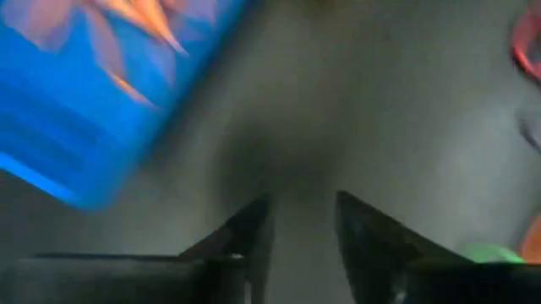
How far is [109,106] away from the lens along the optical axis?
14.3 centimetres

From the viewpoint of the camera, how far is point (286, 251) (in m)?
0.169

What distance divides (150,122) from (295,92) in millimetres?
83

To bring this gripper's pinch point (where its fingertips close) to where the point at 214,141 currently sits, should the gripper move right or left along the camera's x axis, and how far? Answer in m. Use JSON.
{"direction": "left", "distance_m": 0.044}

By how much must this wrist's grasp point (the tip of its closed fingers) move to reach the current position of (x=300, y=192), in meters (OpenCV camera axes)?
(0.007, 0.004, 0.057)

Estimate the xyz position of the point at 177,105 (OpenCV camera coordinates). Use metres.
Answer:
(-0.053, -0.027, 0.152)

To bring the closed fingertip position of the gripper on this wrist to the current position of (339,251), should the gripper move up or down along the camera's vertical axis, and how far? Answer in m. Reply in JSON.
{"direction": "down", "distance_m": 0.042}

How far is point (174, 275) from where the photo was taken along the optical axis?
0.035 meters

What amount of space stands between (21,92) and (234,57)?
0.108m

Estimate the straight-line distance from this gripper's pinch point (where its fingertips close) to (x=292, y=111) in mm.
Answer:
69

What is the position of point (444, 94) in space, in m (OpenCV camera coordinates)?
(0.110, -0.039, 0.175)

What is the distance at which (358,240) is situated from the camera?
0.264 feet

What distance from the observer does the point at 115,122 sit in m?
0.144

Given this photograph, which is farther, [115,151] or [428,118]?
[428,118]

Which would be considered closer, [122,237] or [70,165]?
[70,165]

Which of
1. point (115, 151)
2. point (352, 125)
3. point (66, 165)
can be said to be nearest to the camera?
point (66, 165)

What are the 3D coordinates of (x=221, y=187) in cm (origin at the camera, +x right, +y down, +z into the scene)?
(-3.0, 1.9, 15.9)

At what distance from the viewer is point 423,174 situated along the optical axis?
6.99 inches

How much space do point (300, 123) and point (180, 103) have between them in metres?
0.070

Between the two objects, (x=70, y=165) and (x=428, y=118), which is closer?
(x=70, y=165)

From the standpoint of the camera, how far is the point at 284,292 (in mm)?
171

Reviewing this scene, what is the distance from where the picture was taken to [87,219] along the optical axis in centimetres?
15.0

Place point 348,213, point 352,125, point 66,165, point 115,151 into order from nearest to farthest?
point 348,213, point 66,165, point 115,151, point 352,125

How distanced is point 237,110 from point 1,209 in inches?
5.32

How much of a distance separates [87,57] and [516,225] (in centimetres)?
29.1

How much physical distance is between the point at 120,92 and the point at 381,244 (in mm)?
143

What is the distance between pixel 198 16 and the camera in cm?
14.0
